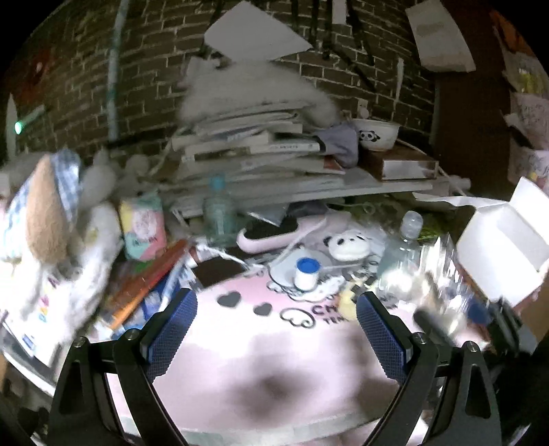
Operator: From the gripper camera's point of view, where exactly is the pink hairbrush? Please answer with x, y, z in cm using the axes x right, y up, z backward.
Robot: (-0.4, 0.0, -31.1)
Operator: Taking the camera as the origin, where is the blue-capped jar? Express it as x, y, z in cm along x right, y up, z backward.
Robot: (3.8, -4.8, -24.2)
